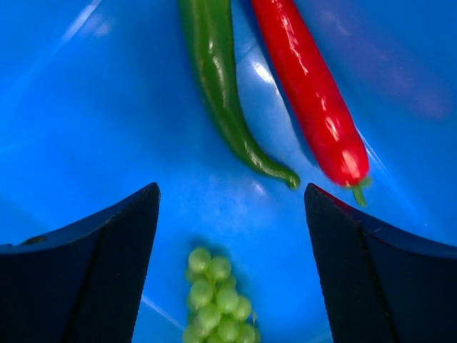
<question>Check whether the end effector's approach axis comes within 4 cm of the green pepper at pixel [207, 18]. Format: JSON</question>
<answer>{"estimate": false}</answer>
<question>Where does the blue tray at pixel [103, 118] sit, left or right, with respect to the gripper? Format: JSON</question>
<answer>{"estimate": "left"}</answer>
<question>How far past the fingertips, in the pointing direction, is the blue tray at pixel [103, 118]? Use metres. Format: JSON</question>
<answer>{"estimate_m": 0.075}</answer>
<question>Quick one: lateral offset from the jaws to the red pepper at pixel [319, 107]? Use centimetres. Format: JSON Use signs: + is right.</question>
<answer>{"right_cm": 5.6}</answer>
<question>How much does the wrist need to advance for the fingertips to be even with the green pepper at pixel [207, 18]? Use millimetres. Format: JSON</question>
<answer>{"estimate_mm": 82}</answer>
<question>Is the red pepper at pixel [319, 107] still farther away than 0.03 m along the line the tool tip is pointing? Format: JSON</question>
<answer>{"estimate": true}</answer>
